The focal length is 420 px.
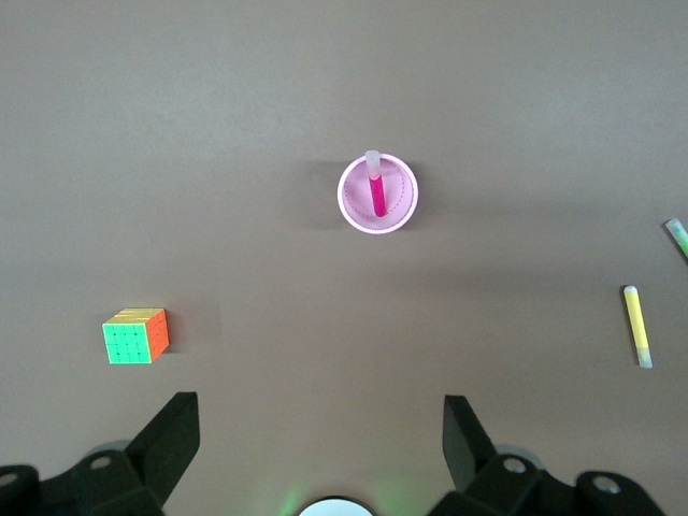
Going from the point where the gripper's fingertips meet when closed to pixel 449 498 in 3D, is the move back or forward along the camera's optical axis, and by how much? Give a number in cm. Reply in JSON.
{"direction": "back", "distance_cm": 7.7}

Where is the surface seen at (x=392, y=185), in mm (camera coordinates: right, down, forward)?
(60, -102, 550)

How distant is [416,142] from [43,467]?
0.777 metres

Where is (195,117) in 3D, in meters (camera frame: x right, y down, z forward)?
(-0.197, -0.188, 0.538)

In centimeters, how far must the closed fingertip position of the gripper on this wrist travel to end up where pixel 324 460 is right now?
56.4

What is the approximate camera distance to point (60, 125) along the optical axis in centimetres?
54.4

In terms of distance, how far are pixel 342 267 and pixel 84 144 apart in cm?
38.2

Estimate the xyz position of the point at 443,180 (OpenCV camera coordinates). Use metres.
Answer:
(0.127, -0.109, 0.551)

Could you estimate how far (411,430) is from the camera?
648 mm

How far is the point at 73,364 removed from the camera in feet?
2.072

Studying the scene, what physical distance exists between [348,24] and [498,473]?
0.531 m

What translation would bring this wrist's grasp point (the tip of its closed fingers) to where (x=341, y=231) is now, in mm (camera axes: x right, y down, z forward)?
(2, -105, 408)

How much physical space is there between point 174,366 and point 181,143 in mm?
328

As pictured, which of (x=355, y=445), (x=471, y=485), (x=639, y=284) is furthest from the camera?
(x=355, y=445)

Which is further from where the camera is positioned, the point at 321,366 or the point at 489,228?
the point at 321,366

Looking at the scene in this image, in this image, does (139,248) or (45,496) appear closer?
(45,496)

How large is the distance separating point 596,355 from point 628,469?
0.697 feet

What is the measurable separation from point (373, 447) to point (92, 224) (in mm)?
533

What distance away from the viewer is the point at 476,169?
54.7 cm

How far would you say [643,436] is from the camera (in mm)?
642

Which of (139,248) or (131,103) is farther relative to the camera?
(139,248)

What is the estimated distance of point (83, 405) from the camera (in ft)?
2.130

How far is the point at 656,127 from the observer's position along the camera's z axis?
0.528m

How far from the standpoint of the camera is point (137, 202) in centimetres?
56.8

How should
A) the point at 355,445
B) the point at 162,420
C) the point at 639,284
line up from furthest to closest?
the point at 355,445 → the point at 639,284 → the point at 162,420

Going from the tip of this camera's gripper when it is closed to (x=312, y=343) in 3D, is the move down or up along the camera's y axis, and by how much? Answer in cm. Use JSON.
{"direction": "down", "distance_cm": 5.7}

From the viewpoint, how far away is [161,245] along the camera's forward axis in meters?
0.583
